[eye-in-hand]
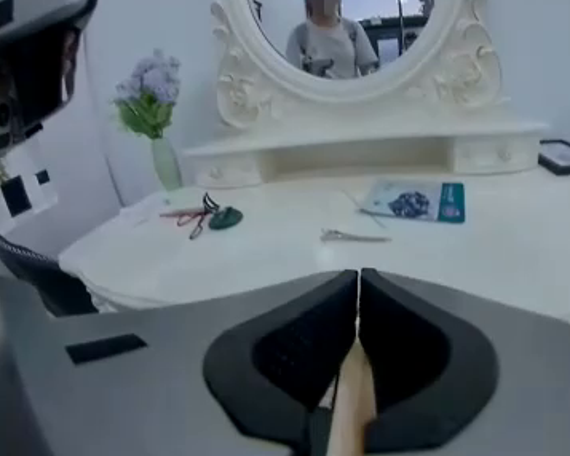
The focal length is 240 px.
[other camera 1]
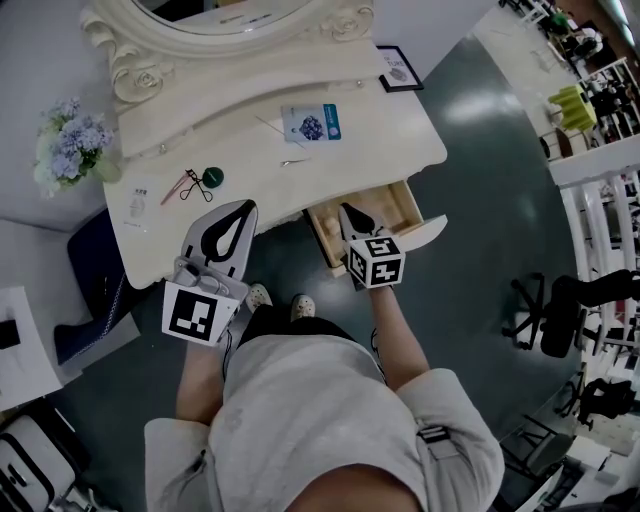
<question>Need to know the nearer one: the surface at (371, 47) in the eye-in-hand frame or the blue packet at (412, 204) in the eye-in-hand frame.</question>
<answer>Should be the blue packet at (412, 204) in the eye-in-hand frame.</answer>
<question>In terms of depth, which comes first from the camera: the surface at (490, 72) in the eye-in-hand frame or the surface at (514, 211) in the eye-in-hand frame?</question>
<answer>The surface at (514, 211) in the eye-in-hand frame, I think.</answer>
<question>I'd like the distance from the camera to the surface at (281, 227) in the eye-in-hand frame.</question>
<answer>About 350 mm.</answer>
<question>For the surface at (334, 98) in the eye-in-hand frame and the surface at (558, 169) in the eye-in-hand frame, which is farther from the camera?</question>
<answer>The surface at (334, 98) in the eye-in-hand frame sits farther back.</answer>
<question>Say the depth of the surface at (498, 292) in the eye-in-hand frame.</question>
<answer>Its depth is about 156 mm.</answer>
